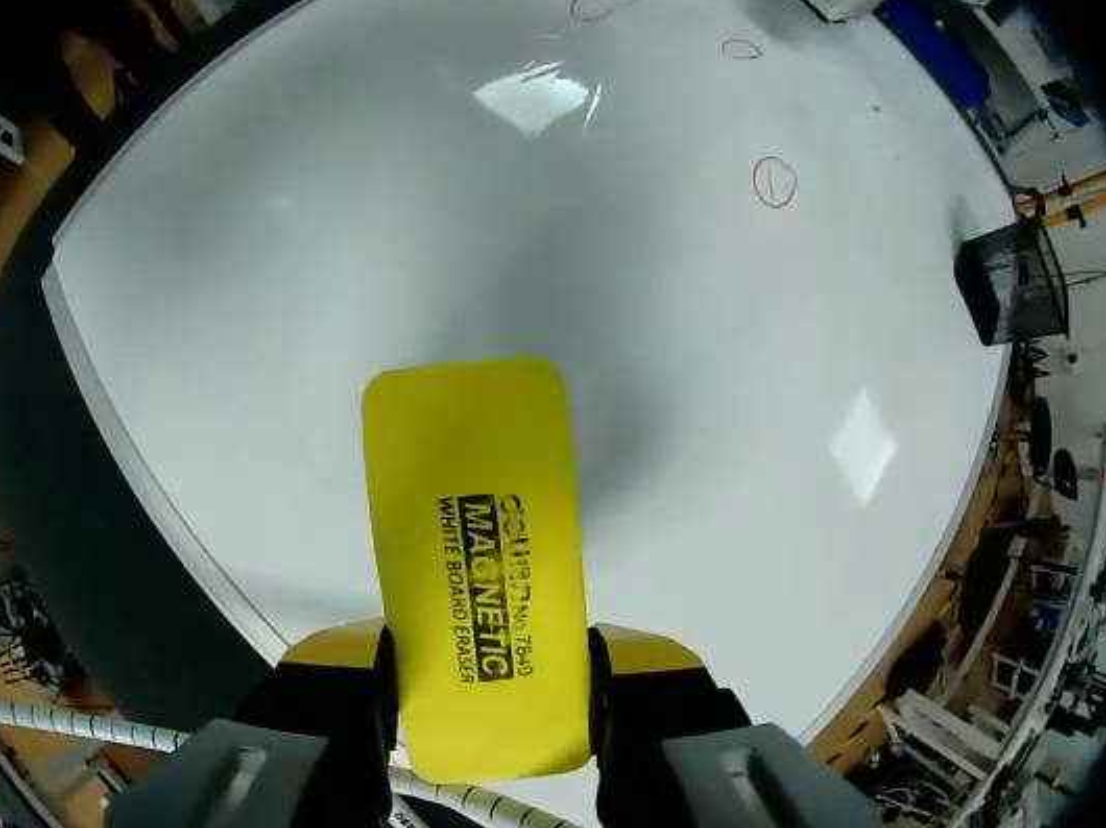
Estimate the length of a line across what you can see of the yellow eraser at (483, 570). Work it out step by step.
True size ≈ 4.7 cm
Endpoints: (380, 580), (581, 562)
Size in pixels = sqrt((581 - 380)^2 + (580 - 562)^2) = 202 px
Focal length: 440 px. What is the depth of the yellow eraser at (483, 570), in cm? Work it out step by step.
Depth = focal length * true size / size in pixels = 440 * 4.7 / 202 = 10.2 cm
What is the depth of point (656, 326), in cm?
17.0
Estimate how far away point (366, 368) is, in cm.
16.9
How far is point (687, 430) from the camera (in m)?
0.171
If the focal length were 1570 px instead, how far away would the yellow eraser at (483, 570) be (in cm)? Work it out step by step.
Depth = focal length * true size / size in pixels = 1570 * 4.7 / 202 = 36.5 cm
